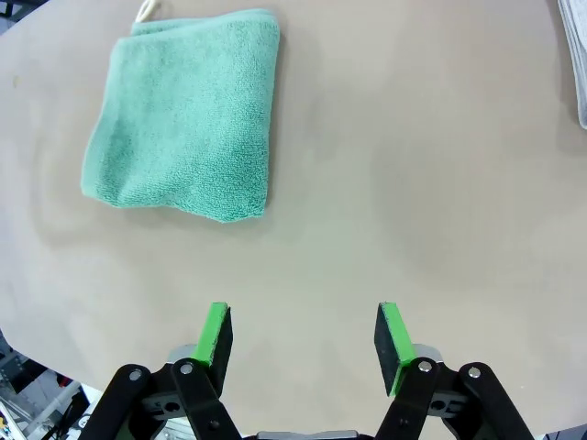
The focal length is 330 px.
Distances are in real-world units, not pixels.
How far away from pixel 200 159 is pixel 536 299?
337 mm

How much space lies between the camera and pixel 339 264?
29.4 cm

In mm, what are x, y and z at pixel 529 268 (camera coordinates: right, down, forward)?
(220, 40, 256)

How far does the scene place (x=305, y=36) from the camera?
0.24m

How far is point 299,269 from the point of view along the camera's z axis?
304 mm

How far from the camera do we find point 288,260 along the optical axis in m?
0.30

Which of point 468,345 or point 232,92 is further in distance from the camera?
point 468,345

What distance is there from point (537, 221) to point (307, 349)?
0.26 meters

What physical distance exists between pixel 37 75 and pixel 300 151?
1.234ft

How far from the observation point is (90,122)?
310mm

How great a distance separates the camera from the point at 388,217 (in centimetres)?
27.4

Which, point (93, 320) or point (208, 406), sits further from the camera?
point (93, 320)

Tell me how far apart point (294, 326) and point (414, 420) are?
253 millimetres

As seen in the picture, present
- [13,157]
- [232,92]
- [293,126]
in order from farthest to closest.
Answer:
[13,157], [293,126], [232,92]

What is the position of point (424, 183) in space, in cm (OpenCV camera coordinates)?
(10.6, -3.5, 25.9)

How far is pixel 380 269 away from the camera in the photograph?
0.943 ft

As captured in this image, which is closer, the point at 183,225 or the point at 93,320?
the point at 183,225

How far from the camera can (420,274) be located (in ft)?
0.92

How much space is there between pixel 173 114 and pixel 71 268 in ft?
0.89

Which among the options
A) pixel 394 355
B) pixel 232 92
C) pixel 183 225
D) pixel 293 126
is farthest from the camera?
pixel 183 225

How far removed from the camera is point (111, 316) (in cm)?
38.1

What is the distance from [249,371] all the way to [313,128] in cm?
27.0

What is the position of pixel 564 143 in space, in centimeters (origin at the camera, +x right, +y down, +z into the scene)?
(23.9, -7.3, 21.9)
